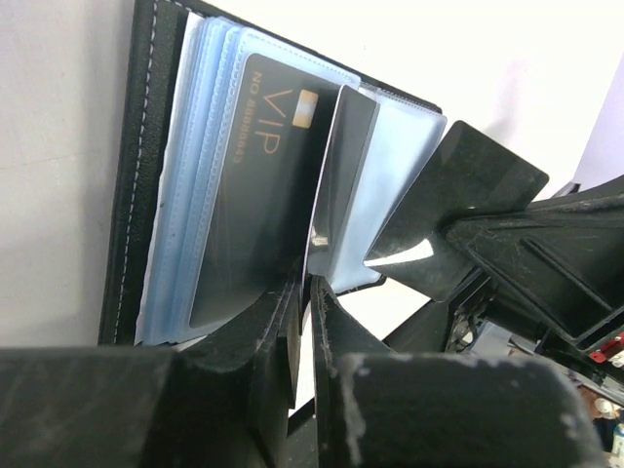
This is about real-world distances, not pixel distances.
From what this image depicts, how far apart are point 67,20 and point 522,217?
0.632 feet

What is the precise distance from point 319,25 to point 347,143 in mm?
41

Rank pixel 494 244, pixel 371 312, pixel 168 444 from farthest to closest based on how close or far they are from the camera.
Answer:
pixel 371 312 > pixel 494 244 > pixel 168 444

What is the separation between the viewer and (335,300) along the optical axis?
10.9cm

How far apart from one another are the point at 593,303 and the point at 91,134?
0.219m

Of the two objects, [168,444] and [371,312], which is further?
[371,312]

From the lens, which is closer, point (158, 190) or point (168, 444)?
point (168, 444)

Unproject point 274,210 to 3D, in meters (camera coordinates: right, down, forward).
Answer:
(-0.014, -0.010, 0.132)

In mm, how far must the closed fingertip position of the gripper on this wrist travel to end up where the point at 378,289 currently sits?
92

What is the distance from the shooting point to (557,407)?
31mm

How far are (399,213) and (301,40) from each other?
0.337 ft

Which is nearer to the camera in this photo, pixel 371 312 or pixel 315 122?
pixel 315 122

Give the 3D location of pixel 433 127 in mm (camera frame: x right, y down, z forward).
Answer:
(59, -55, 190)

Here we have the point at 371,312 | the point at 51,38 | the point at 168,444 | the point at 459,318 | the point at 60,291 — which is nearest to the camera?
the point at 168,444

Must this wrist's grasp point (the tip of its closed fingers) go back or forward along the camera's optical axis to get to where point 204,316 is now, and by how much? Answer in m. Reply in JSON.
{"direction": "back", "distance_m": 0.022}

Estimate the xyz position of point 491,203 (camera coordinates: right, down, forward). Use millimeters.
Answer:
(91, -18, 196)

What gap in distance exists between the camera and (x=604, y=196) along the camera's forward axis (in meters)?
0.186

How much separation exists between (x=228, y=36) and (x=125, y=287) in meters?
0.074

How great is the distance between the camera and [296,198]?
13.8 cm

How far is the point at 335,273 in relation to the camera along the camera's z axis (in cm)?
18.5

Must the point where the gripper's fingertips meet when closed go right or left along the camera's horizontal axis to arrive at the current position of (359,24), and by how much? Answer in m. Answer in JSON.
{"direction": "right", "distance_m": 0.020}

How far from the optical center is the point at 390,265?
0.208 m

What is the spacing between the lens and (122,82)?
0.294 ft

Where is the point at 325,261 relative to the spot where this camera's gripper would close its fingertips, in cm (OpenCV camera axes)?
(0.8, -0.6, 1.6)

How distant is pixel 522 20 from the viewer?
0.752 ft

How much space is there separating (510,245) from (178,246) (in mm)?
160

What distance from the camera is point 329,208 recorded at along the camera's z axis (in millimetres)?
151
